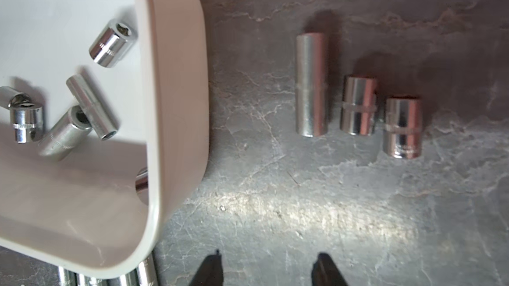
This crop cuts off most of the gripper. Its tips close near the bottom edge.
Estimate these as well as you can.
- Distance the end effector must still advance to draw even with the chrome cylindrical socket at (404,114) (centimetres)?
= 5.4
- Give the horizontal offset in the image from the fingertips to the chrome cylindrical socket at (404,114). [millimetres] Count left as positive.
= -62
